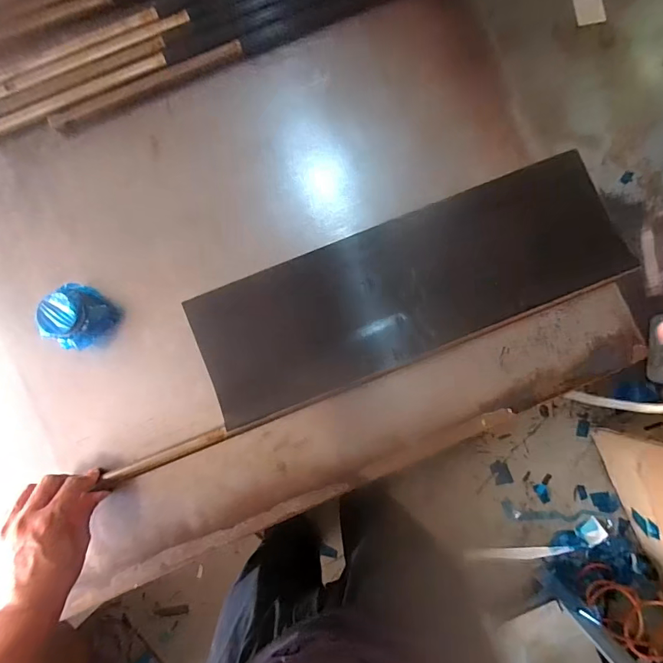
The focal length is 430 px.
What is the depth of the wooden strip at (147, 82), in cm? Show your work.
Edges: (51, 128), (242, 46)
Actual size ~ 26.0 cm
Apparent size = sqrt((242 - 51)**2 + (128 - 46)**2) = 208 px
Distance = focal length * actual size / apparent size = 430 * 26.0 / 208 = 53.8 cm
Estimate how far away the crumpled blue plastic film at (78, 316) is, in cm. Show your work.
Edges: (35, 316), (123, 316)
Actual size ~ 10.4 cm
Apparent size = 123 - 35 = 88 px
Distance = focal length * actual size / apparent size = 430 * 10.4 / 88 = 50.8 cm
